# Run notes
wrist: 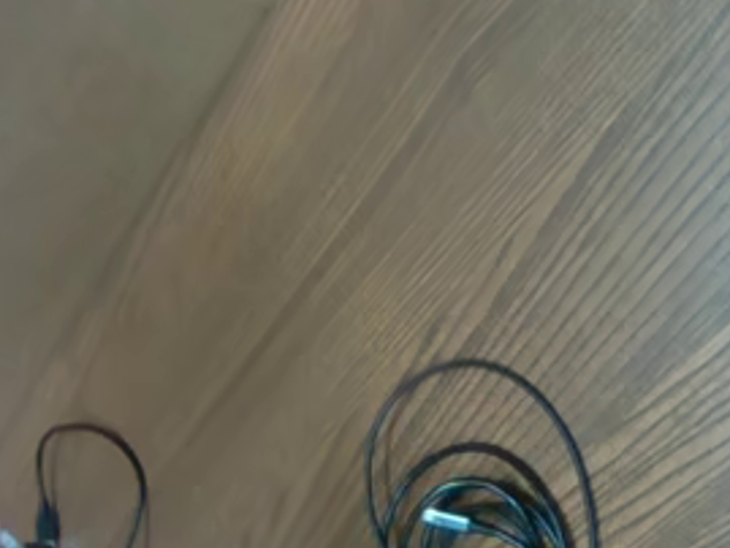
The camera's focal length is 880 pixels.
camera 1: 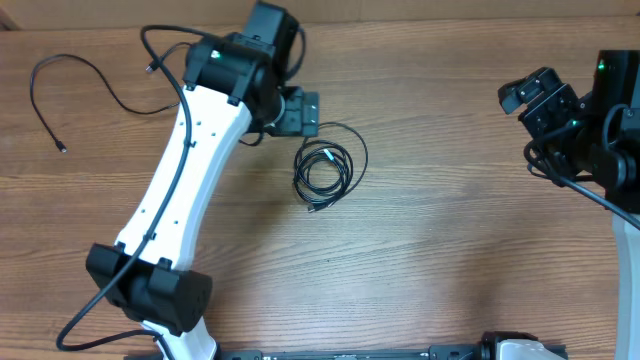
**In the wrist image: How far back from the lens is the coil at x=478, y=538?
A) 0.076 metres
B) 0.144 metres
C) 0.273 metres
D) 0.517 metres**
D

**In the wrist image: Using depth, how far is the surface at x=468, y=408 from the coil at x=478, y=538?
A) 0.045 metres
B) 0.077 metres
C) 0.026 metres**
B

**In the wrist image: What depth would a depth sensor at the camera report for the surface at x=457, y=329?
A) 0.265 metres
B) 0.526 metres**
B

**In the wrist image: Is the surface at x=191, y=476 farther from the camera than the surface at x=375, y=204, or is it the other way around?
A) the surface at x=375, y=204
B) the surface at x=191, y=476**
B

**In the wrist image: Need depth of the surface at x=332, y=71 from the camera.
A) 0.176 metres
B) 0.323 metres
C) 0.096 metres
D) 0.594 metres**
D

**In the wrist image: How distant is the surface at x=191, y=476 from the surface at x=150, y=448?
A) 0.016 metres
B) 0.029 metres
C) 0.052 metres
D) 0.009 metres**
C

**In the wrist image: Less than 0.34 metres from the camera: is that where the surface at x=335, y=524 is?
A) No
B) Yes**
A

